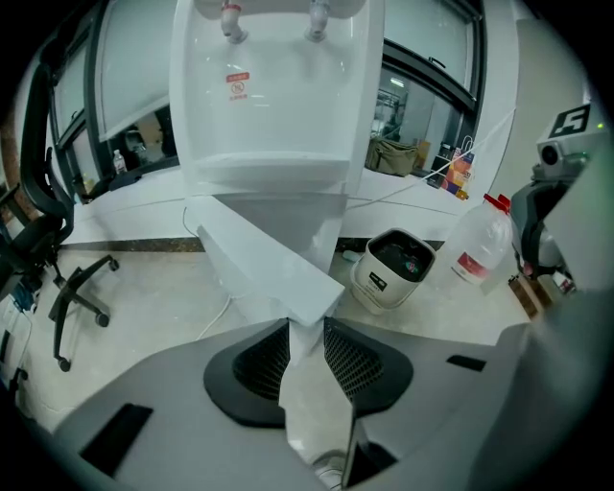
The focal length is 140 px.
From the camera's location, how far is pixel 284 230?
349 millimetres

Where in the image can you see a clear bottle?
[478,252]

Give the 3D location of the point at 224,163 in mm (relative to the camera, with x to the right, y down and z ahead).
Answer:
(-110, -112, 162)

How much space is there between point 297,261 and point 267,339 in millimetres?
66

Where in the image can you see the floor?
(144, 287)

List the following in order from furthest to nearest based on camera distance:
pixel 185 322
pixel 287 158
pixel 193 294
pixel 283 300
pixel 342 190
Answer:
pixel 193 294 > pixel 185 322 > pixel 342 190 > pixel 287 158 > pixel 283 300

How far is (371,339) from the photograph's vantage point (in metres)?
0.067

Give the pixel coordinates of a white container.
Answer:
[391,270]

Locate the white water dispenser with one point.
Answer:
[279,105]

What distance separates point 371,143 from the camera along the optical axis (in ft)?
1.733

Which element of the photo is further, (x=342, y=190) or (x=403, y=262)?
(x=403, y=262)

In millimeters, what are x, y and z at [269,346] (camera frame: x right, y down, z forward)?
(-23, 63, 79)

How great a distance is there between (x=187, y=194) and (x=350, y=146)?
279 mm

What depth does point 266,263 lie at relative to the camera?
0.121 m

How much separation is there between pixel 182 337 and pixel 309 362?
1.389 feet

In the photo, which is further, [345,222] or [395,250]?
[345,222]

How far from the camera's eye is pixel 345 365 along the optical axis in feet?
0.252

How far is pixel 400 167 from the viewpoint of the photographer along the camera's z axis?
0.553m

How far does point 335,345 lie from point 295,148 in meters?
0.257

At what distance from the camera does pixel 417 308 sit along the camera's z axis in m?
0.487

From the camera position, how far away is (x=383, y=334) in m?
0.070
